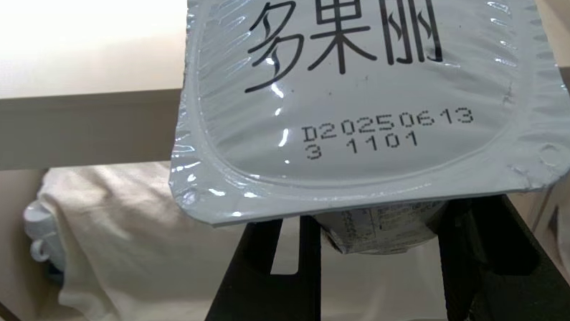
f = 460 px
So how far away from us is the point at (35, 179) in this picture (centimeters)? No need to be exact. Depth: 89 cm.
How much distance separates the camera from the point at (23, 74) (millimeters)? Estimated at 511 mm.
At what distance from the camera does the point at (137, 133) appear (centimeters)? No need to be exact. The point at (137, 133) sits about 51 cm away.
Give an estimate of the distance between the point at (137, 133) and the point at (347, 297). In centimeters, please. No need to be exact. 47 cm or so.
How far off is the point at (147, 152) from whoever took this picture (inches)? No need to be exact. Approximately 21 in.
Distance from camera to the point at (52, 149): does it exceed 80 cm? No.
